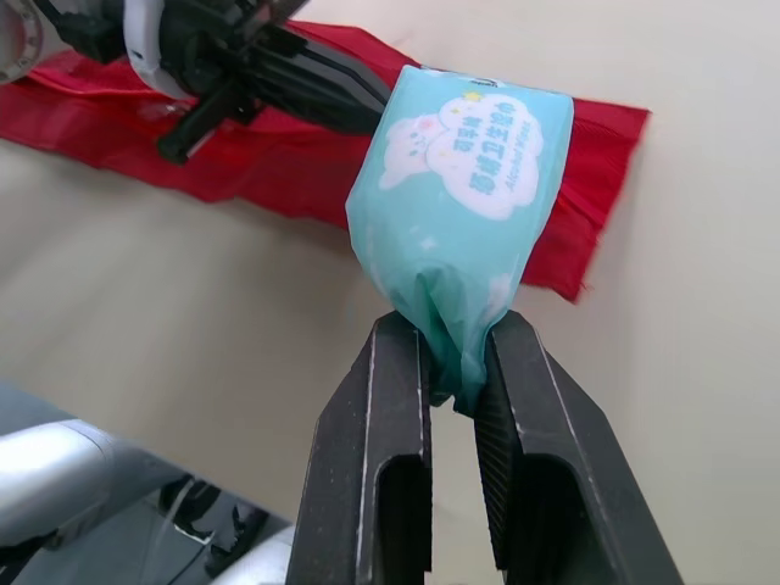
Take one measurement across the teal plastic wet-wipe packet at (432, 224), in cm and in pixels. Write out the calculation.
Real span ≈ 3.9 cm
Opposite edges: (350, 192), (528, 261)
Span in pixels = √((528 − 350)² + (261 − 192)²) = 191 px
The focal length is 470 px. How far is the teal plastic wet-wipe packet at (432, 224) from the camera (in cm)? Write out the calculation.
Depth = focal length × real span ÷ span in pixels = 470 × 3.9 ÷ 191 = 9.6 cm
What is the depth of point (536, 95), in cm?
11.0
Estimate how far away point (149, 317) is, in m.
0.245
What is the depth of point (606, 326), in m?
0.213
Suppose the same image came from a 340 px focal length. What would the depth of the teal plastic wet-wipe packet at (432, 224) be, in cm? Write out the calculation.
Depth = focal length × real span ÷ span in pixels = 340 × 3.9 ÷ 191 = 6.9 cm
